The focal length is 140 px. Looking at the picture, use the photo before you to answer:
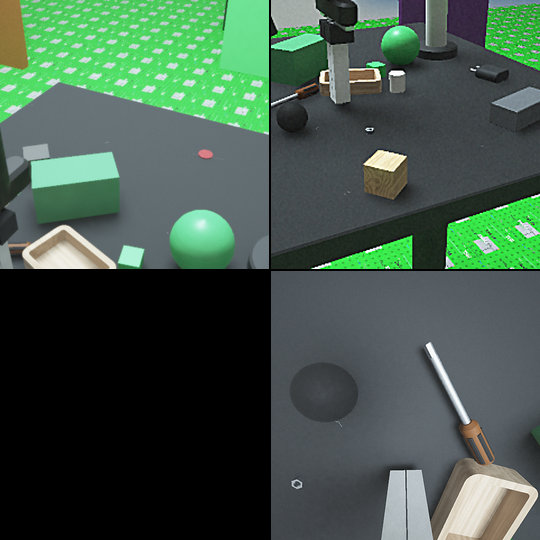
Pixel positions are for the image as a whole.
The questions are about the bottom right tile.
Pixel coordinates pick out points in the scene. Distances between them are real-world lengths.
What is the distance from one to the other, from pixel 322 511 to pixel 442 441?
0.144 metres

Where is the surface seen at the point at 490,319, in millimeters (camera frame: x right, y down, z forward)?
(63, -63, 104)

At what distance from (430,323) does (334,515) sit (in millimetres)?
203

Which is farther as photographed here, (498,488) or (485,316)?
(498,488)

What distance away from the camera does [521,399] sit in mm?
120

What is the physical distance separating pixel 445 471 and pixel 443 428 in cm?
4.5

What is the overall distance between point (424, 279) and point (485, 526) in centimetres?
23.4

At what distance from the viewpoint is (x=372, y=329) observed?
105 mm

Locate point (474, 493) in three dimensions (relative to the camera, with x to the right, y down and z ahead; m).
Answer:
(0.068, 0.087, 0.141)

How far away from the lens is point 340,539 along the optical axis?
0.158m

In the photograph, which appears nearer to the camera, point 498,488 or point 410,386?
point 410,386

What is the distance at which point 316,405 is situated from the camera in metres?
0.079

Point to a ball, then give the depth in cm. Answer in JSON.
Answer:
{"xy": [323, 392], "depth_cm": 7.8}

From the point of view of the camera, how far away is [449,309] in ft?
0.336

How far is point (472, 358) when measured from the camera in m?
0.111

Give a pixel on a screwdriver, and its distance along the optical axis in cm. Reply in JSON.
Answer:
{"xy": [467, 425], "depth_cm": 11.2}

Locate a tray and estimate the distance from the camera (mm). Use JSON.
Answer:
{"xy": [482, 503], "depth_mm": 144}

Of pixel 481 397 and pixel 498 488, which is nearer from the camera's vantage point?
pixel 481 397

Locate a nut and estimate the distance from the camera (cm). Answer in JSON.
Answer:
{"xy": [297, 483], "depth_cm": 13.6}

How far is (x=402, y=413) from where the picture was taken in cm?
12.2

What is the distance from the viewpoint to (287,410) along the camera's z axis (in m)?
0.119
